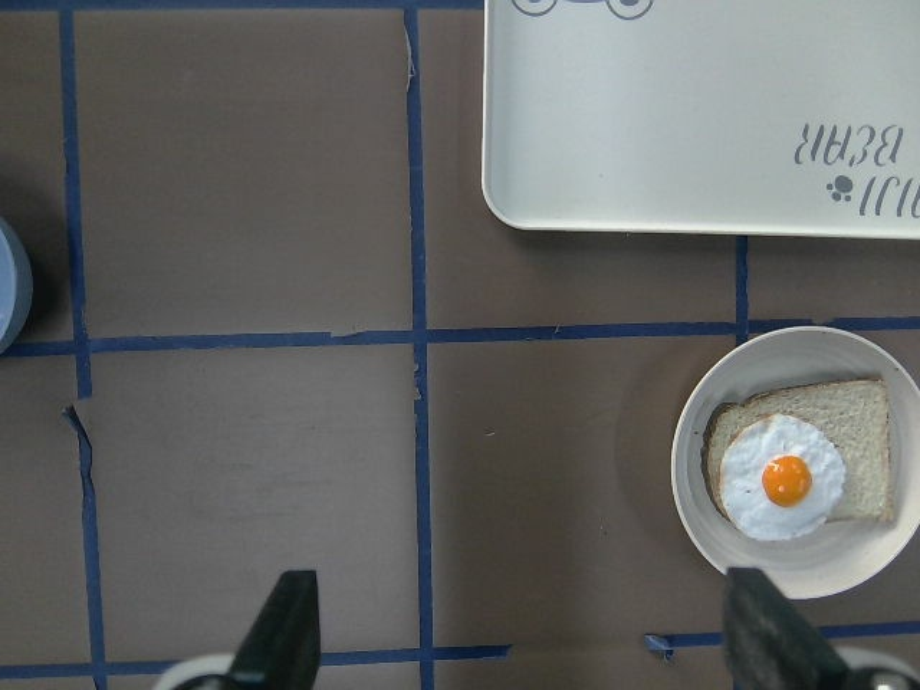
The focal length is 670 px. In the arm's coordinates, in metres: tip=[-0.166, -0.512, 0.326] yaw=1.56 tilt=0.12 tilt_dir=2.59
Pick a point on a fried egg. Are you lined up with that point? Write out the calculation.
Fried egg: at (784, 473)
Going straight down, the gripper lands at: (457, 422)
Error right in the image: about 0.228 m
Error up in the image: about -0.040 m
Image right, in the arm's axes = (cos(yaw), sin(yaw)) = (cos(1.56), sin(1.56)) = (0.011, 1.000)
Image up, in the arm's axes = (-sin(yaw), cos(yaw)) = (-1.000, 0.011)
Move = error right * image right + error up * image up = 0.228 * (0.011, 1.000) + (-0.040) * (-1.000, 0.011) = (0.043, 0.228) m
Goal = tip + move = (-0.166, -0.512) + (0.043, 0.228) = (-0.123, -0.284) m
Length of the move = sqrt(0.043^2 + 0.228^2) = 0.232 m
Lined up (within 0.02 m)? 0.232 >= 0.02, so no
